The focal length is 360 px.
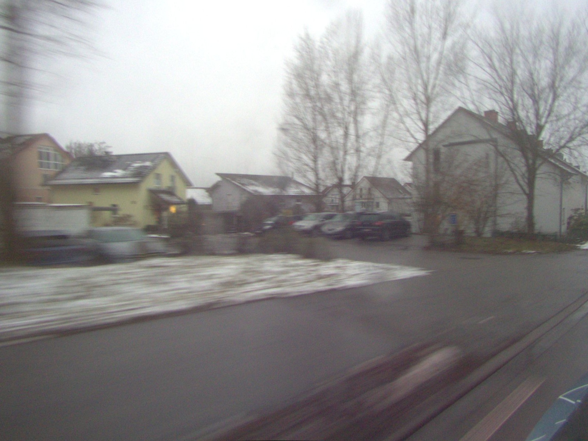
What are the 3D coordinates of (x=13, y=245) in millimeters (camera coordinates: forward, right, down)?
(7892, -6267, 531)

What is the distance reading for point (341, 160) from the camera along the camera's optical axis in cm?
2856

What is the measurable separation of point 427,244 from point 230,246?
10.4m

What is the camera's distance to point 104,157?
1540 inches

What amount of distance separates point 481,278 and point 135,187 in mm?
32448

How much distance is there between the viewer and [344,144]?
2654 cm

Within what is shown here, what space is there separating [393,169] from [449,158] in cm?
847

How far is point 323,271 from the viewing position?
932 cm

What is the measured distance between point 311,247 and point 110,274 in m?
6.23

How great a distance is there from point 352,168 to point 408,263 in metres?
17.1

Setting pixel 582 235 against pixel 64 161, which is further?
pixel 64 161

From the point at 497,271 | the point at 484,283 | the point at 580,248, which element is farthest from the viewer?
the point at 580,248

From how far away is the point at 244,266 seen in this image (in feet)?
26.8

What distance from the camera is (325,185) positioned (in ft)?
95.3

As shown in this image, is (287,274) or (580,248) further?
(580,248)

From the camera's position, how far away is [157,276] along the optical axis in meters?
6.64

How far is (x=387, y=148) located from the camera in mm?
29276

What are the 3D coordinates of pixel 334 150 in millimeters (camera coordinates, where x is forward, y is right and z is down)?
(29606, 3261, -5448)

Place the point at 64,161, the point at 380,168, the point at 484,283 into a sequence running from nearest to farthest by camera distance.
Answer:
the point at 484,283
the point at 380,168
the point at 64,161

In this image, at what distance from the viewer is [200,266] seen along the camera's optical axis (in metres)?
7.73

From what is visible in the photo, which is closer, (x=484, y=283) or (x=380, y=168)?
(x=484, y=283)

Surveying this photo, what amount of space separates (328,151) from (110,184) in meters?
21.9

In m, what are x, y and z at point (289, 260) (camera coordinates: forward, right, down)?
(9.91, -0.11, 1.05)
